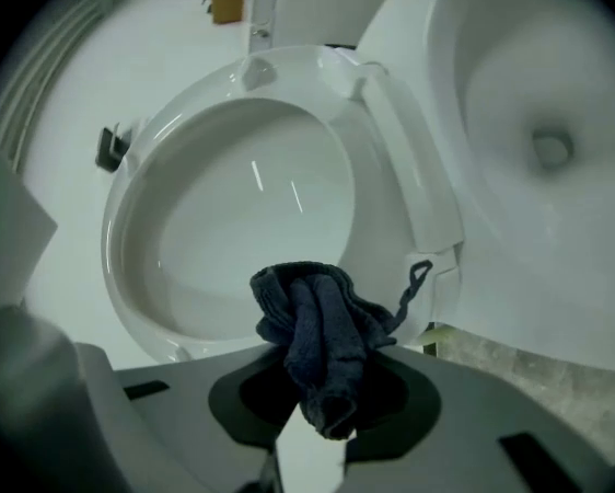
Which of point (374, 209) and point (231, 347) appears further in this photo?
point (231, 347)

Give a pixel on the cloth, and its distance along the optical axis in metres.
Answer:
[320,343], 0.076 metres

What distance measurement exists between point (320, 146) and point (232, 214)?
118 mm

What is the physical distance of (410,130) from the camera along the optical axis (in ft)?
0.352

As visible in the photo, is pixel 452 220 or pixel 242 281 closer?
pixel 452 220

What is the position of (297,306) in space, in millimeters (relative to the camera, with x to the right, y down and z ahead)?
(-6, 33, 88)

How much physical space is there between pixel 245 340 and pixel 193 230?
0.446 feet

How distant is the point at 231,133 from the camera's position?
6.47 inches

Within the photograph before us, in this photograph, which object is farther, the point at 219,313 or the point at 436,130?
the point at 219,313

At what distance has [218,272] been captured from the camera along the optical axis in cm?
17.2

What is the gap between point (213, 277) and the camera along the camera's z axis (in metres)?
0.172

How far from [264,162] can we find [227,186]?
4.8cm

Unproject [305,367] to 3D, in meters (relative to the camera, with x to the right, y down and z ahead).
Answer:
(-0.002, 0.058, 0.068)

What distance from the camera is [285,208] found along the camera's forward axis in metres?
0.167

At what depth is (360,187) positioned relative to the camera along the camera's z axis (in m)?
0.137

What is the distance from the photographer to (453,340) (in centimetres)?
49.9

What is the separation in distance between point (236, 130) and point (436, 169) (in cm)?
20.3

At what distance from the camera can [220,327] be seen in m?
0.162

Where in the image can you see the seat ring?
(137, 305)
